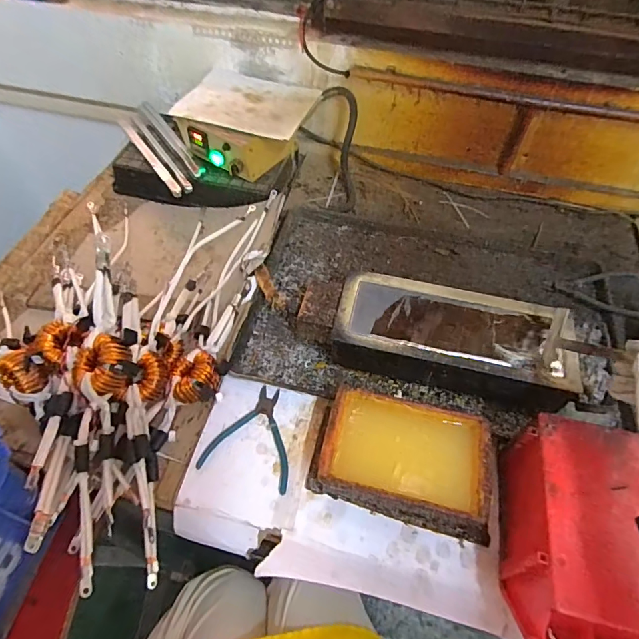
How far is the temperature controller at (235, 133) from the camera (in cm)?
91.5
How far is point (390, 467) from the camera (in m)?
0.532
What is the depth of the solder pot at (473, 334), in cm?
66.5
